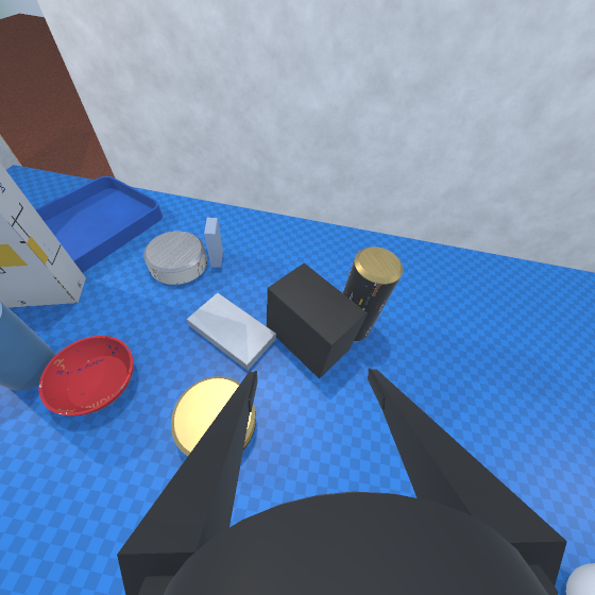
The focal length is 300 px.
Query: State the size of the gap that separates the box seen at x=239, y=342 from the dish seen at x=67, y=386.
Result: 7.3 centimetres
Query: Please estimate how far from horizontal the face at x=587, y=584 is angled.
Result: 77 degrees
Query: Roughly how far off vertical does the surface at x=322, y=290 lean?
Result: 90 degrees
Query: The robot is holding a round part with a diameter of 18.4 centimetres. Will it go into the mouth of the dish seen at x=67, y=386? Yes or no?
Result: no
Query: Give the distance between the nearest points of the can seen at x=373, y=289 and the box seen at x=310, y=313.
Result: 0.4 centimetres
